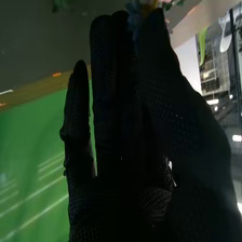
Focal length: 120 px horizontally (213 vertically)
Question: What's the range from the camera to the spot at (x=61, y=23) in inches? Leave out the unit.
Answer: 5.8

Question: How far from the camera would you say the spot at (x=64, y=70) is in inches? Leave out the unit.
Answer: 10.7

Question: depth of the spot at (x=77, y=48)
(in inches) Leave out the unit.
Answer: 8.3

